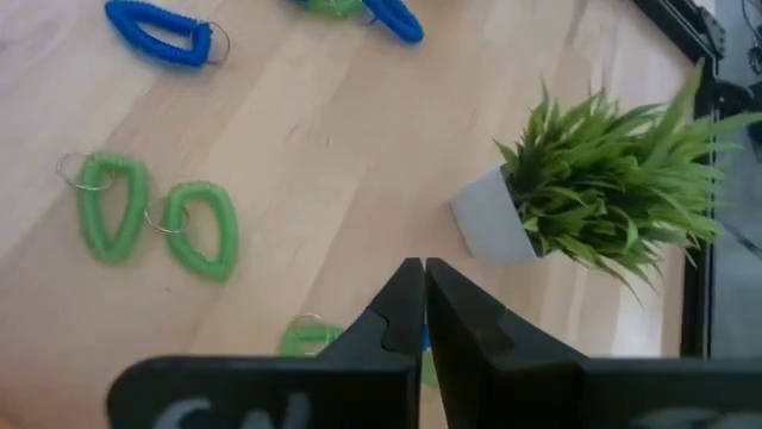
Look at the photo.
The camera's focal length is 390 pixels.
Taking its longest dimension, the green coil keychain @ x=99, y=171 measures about 5 centimetres.
